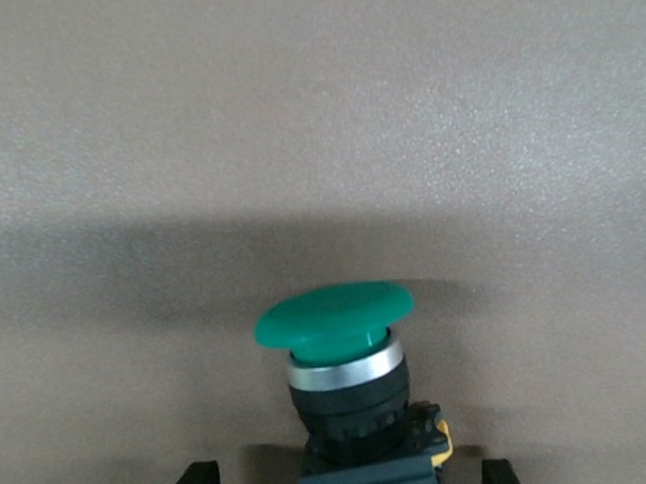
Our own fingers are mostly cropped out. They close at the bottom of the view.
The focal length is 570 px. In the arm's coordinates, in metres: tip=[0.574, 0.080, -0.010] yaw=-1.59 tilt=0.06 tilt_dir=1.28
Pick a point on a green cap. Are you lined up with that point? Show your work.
Green cap: pixel (333, 324)
Going straight down, the gripper lands at: (350, 480)
Offset right in the picture: about 0.001 m
Offset up in the picture: about 0.052 m
Picture right, in the arm's axes = (cos(yaw), sin(yaw)) = (cos(-1.59), sin(-1.59)) = (-0.019, -1.000)
Picture up, in the arm's axes = (-sin(yaw), cos(yaw)) = (1.000, -0.019)
Move = offset right * picture right + offset up * picture up = 0.001 * (-0.019, -1.000) + 0.052 * (1.000, -0.019) = (0.052, -0.002) m
New position = tip + move = (0.574, 0.080) + (0.052, -0.002) = (0.626, 0.078) m
Length of the move = sqrt(0.052^2 + (-0.002)^2) = 0.052 m
Lined up (within 0.02 m)? 0.052 >= 0.02, so no
